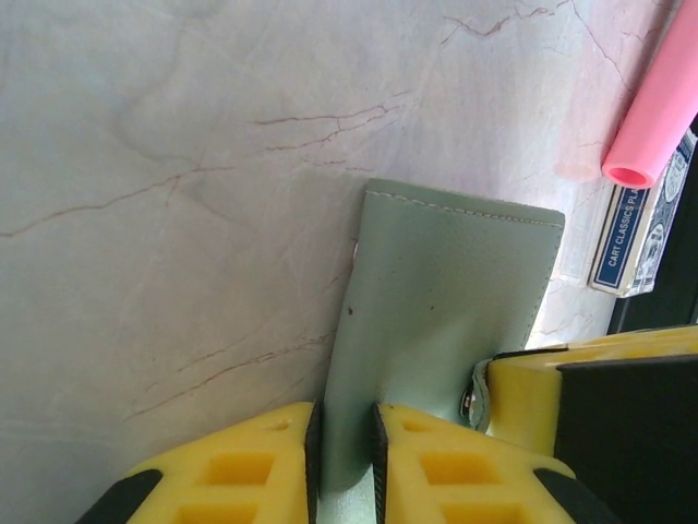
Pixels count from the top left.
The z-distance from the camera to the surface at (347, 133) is 81 millimetres.
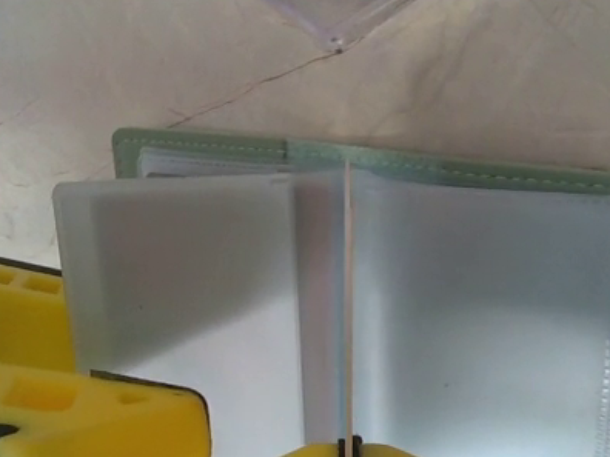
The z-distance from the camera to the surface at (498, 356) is 127 millimetres.
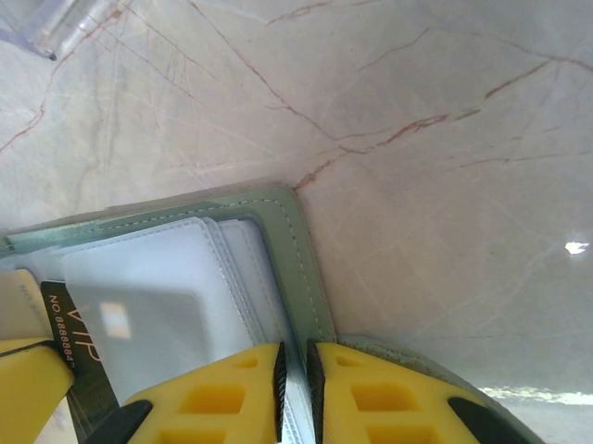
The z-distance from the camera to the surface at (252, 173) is 81 millimetres.
